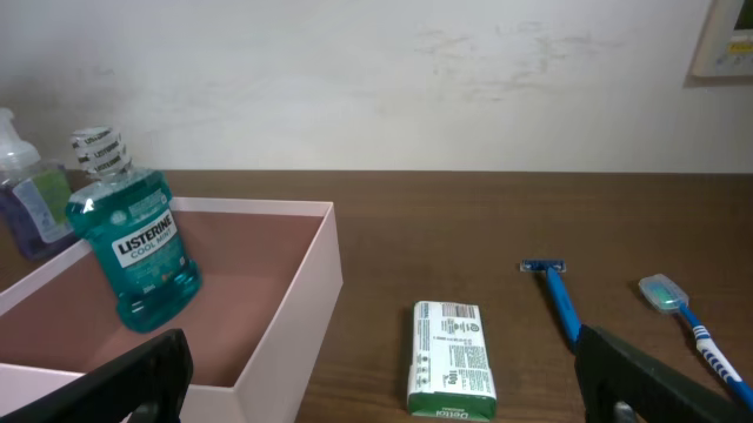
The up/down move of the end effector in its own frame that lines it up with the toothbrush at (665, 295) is 13.3 centimeters down.
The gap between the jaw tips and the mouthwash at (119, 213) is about 27.1 centimeters.
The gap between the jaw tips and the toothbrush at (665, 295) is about 34.7 centimeters.
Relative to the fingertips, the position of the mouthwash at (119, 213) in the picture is higher.
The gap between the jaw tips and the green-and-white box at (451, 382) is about 17.8 centimeters.
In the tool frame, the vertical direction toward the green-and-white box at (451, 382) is down.
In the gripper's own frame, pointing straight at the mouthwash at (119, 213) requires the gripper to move down.
